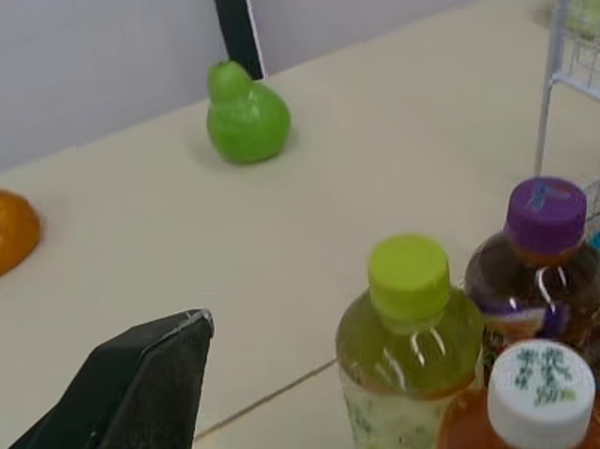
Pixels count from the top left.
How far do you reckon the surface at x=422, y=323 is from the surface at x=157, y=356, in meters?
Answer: 0.143 meters.
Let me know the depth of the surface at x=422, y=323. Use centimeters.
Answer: 20.5 centimeters.
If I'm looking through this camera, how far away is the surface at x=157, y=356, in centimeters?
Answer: 7.8 centimeters.
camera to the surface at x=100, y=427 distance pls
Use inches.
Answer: 2.5 inches.
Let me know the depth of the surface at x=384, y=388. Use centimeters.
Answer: 21.3 centimeters.
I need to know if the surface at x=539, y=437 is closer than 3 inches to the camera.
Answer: No.
